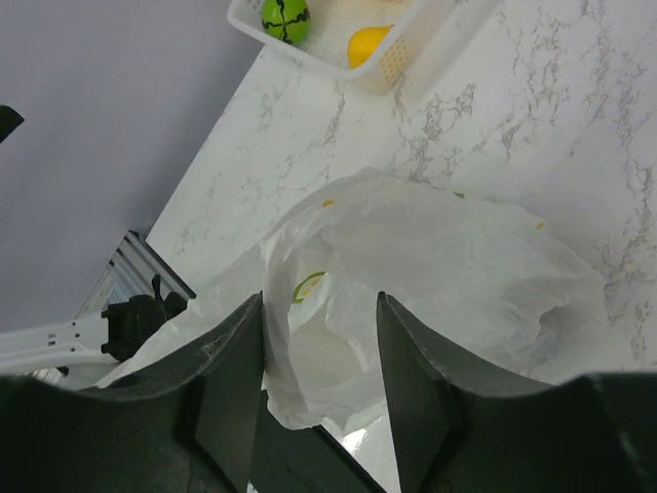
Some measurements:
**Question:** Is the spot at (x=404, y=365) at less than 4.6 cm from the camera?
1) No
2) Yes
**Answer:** 1)

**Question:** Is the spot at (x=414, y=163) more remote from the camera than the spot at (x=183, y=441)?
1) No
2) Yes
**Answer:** 2)

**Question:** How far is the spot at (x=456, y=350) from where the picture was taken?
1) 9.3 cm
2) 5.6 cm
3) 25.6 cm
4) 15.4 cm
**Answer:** 1)

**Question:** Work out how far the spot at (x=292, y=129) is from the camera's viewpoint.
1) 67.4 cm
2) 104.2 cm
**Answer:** 1)

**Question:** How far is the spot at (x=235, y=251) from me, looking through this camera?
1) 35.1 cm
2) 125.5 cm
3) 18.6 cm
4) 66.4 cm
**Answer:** 4)

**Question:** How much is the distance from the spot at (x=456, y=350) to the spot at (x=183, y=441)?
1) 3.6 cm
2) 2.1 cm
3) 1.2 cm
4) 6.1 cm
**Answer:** 4)

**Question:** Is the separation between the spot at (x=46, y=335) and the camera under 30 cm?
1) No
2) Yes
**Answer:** 1)

